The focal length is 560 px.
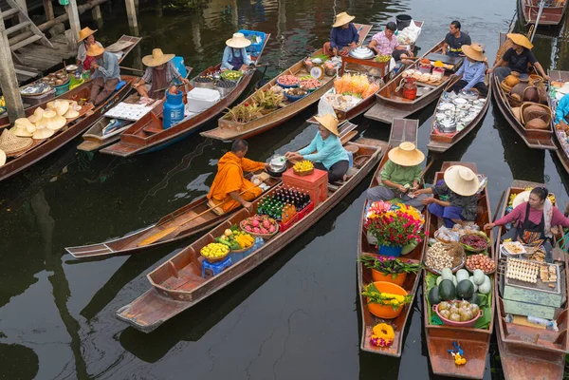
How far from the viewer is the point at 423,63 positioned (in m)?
12.8

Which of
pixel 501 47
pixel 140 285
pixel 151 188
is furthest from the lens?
pixel 501 47

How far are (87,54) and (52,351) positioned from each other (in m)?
7.07

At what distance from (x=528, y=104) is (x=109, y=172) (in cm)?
804

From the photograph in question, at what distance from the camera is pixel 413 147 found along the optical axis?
8.08 m

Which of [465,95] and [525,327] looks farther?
[465,95]

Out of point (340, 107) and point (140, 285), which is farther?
point (340, 107)

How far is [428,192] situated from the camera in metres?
8.00

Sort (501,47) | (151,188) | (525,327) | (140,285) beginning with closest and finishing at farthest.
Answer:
(525,327)
(140,285)
(151,188)
(501,47)

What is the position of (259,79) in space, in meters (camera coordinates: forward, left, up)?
(14.30, 0.64, 2.83)

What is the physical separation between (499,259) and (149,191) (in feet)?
19.2

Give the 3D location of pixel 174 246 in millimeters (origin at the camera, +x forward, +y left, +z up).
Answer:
(8227, 1613, -831)

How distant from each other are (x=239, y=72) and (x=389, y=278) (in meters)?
7.08

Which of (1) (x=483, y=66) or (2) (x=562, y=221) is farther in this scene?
(1) (x=483, y=66)

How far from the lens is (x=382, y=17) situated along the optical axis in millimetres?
18281

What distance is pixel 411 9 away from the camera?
61.7ft

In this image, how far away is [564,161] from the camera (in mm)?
9773

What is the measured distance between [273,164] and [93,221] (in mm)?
3046

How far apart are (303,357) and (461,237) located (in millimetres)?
2697

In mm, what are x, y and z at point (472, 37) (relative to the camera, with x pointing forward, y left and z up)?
(16344, -5508, 4454)

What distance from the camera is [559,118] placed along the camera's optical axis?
10.6m

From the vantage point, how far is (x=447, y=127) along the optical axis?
1020cm

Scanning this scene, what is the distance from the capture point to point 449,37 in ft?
43.5
